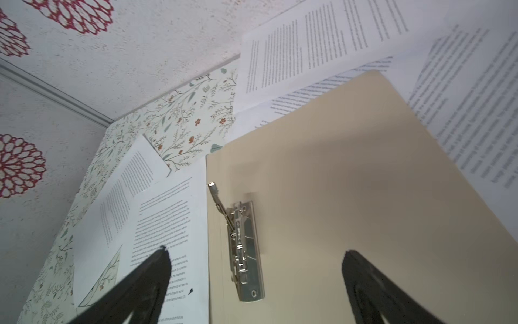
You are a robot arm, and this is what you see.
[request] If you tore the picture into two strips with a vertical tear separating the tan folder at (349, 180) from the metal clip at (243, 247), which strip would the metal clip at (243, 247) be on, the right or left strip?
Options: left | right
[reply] left
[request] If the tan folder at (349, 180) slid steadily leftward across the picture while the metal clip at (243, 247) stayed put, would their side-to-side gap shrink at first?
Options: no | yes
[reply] yes
